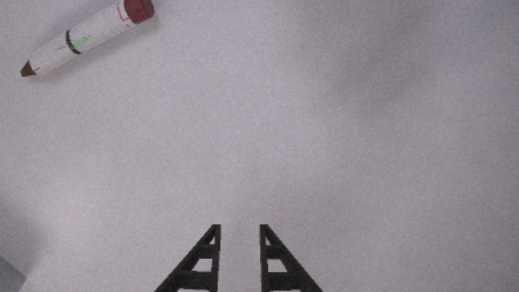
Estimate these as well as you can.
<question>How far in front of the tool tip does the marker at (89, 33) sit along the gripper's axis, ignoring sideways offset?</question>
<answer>I'd say 0.029 m.</answer>
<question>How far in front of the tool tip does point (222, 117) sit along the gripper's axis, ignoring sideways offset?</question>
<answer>I'd say 0.040 m.</answer>
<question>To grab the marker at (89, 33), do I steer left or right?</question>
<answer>The marker at (89, 33)? left.</answer>
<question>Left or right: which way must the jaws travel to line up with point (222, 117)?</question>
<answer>Point (222, 117)? left.</answer>
